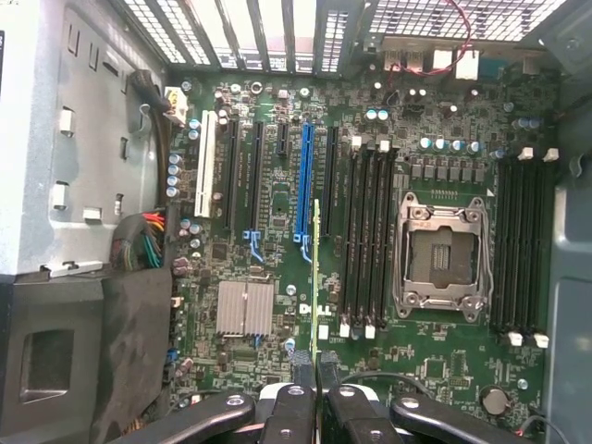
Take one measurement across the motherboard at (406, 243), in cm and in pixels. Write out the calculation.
Physical size ≈ 30.4 cm
Endpoints: (178, 231), (548, 251)
Size in pixels = √((548 − 178)² + (251 − 231)²) = 371 px
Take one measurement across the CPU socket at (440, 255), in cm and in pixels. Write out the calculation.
Physical size ≈ 8.4 cm
Endpoints: (438, 309), (442, 206)
Size in pixels = √((442 − 438)² + (309 − 206)²) = 103 px
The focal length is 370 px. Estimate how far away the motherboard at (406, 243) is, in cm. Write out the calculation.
Depth = focal length × physical size ÷ size in pixels = 370 × 30.4 ÷ 371 = 30.3 cm
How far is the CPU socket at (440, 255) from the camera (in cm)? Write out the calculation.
Depth = focal length × physical size ÷ size in pixels = 370 × 8.4 ÷ 103 = 30.2 cm
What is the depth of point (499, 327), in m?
0.292
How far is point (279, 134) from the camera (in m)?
0.301
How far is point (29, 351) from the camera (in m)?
0.164
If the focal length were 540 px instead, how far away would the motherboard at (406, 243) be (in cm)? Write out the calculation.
Depth = focal length × physical size ÷ size in pixels = 540 × 30.4 ÷ 371 = 44.2 cm
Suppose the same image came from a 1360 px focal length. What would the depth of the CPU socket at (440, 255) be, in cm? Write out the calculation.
Depth = focal length × physical size ÷ size in pixels = 1360 × 8.4 ÷ 103 = 110.9 cm
